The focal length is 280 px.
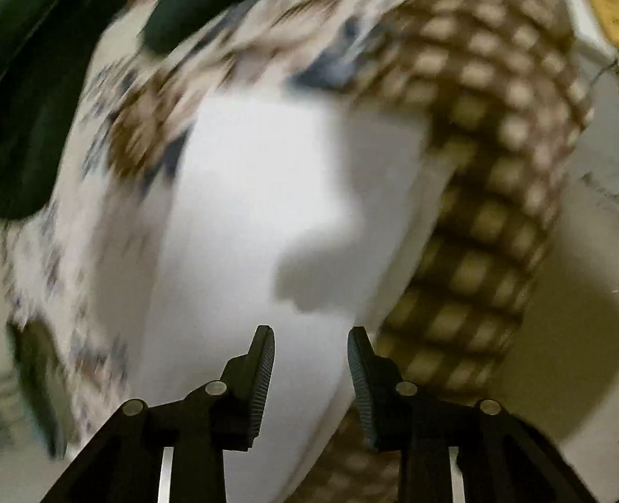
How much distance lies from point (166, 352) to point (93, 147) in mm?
310

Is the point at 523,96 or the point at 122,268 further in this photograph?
the point at 122,268

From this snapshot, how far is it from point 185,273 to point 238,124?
13.0cm

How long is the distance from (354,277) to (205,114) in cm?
18.3

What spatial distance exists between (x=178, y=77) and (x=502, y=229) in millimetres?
311

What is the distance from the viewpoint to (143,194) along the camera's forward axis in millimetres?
246

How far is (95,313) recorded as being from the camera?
303mm

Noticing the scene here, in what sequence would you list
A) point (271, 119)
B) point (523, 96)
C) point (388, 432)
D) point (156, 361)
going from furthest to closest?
1. point (156, 361)
2. point (271, 119)
3. point (523, 96)
4. point (388, 432)

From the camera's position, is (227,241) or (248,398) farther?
(227,241)

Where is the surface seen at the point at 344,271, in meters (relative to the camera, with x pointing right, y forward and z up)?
(0.022, 0.174, -0.012)

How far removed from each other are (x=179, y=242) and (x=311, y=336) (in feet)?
0.450

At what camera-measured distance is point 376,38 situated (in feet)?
0.514

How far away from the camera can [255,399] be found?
0.074 m

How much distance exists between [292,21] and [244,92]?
0.077 m

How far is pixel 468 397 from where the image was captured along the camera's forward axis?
0.146 metres

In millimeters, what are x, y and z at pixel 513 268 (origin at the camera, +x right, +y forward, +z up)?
(122, 137, -10)

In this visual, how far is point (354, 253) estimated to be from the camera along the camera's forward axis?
171mm

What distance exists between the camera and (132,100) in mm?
258

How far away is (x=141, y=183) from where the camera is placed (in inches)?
9.74

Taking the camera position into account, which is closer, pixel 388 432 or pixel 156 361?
pixel 388 432

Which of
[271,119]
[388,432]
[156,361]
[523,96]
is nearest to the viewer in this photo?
[388,432]

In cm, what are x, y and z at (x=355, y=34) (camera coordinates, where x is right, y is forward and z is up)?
(3.3, 16.2, 16.1)

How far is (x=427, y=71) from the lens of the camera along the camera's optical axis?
14.7 centimetres
